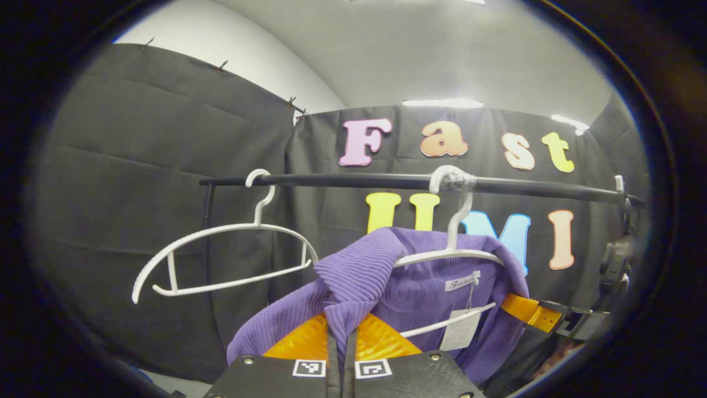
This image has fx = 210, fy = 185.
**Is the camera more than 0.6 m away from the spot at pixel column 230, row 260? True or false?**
True.

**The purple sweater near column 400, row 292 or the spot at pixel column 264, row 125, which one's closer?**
The nearer one is the purple sweater near column 400, row 292.

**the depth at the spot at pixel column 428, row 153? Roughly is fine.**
Close to 0.95 m.

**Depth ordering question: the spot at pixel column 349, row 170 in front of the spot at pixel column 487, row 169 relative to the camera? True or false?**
False.

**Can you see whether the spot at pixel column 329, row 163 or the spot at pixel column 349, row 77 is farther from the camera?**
That's the spot at pixel column 349, row 77.

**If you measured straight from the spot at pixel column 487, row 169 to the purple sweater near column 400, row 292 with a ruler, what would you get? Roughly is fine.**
About 0.94 m, straight-line.

